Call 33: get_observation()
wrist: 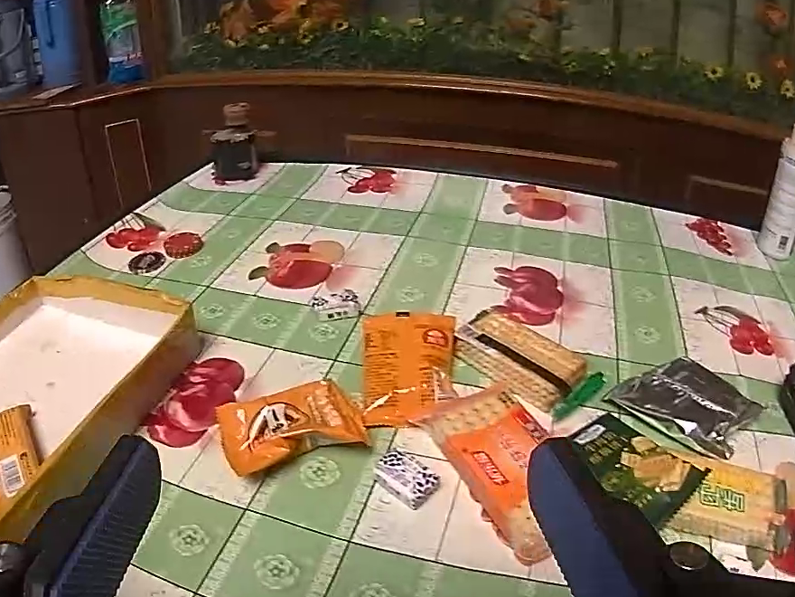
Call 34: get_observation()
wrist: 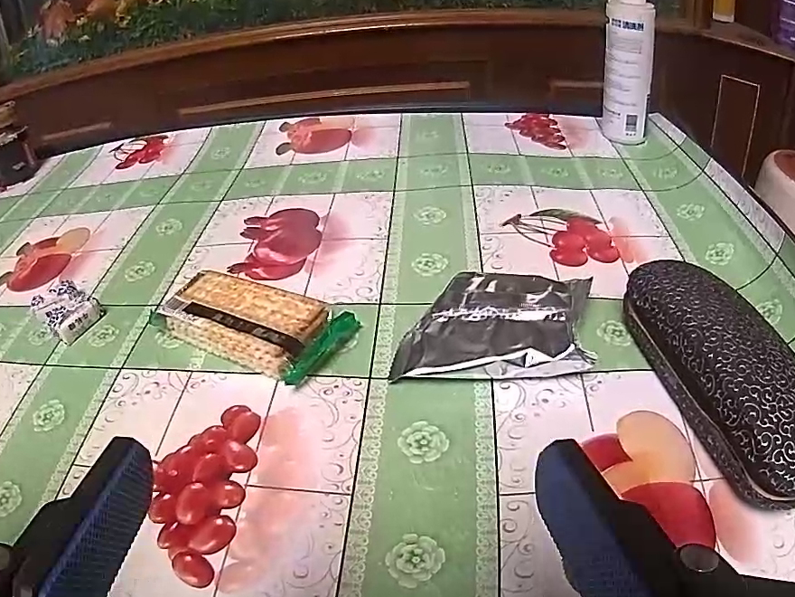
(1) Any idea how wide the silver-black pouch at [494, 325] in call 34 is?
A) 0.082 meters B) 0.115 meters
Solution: A)
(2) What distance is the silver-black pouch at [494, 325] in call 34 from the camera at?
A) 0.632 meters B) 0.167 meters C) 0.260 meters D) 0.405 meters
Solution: C)
